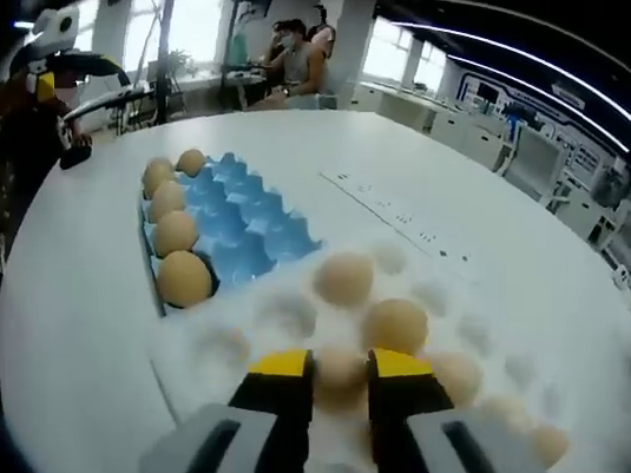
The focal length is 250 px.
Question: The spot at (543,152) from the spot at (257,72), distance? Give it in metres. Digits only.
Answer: 2.329

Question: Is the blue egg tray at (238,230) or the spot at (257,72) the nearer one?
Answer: blue egg tray at (238,230)

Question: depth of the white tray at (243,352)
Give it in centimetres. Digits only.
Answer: 13.5

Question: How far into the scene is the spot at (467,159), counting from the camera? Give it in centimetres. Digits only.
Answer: 68.5

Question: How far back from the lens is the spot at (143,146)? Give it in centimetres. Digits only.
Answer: 42.6

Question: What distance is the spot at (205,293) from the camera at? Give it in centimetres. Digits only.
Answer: 15.9

